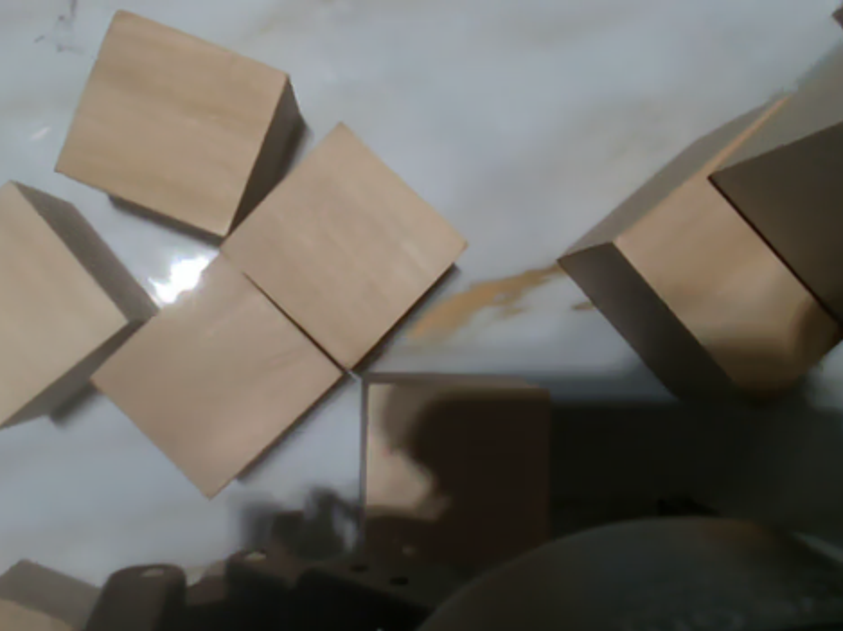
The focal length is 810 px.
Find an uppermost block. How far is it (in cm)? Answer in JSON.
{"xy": [186, 132], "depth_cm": 22.2}
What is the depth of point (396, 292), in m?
0.222
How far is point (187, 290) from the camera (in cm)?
22.1
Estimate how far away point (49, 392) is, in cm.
22.8
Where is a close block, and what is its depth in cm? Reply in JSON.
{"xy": [18, 299], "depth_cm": 22.0}
